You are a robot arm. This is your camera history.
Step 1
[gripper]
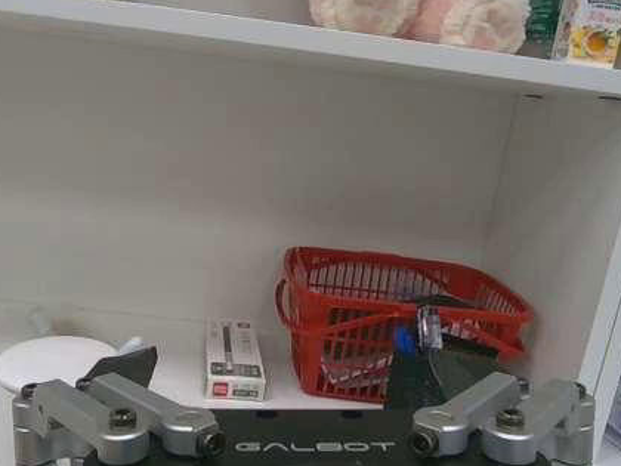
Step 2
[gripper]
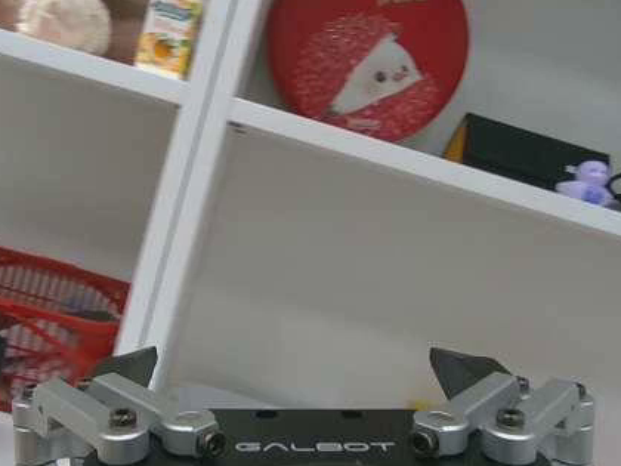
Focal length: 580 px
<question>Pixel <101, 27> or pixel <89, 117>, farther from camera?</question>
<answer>Pixel <89, 117></answer>
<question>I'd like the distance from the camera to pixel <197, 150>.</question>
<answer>44.0cm</answer>
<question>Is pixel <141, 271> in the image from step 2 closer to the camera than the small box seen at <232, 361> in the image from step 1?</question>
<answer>Yes</answer>
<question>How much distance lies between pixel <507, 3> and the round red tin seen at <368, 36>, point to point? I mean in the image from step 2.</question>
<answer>19.4cm</answer>
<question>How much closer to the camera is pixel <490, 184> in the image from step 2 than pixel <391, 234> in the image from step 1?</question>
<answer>23.2cm</answer>
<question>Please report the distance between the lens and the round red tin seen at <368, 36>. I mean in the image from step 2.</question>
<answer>59.1cm</answer>
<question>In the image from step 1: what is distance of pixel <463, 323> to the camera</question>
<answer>54.3cm</answer>
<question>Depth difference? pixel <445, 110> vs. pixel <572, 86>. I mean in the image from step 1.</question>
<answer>22.1cm</answer>
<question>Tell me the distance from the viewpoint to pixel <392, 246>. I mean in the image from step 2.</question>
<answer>69.9cm</answer>
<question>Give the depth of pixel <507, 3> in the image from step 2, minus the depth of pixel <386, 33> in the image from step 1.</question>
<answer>21.0cm</answer>
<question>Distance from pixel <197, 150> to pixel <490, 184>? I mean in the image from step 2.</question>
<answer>23.2cm</answer>
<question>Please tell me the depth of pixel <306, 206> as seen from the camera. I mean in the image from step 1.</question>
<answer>67.9cm</answer>
